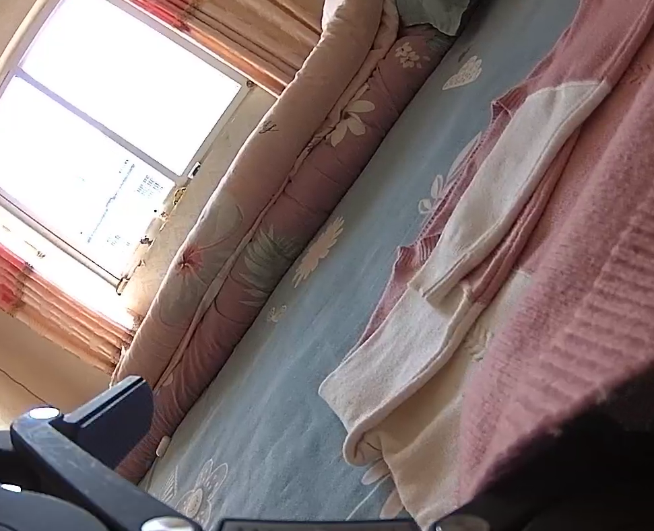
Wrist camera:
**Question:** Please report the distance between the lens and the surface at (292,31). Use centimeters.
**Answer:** 234.9 centimeters.

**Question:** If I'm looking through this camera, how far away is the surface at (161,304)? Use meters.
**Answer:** 1.070 meters.

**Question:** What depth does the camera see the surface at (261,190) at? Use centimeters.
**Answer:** 102.1 centimeters.

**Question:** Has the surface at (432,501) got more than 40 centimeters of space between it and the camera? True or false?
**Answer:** False.

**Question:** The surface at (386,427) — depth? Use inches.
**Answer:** 12.9 inches.

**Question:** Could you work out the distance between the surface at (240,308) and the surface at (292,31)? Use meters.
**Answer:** 1.823 meters.

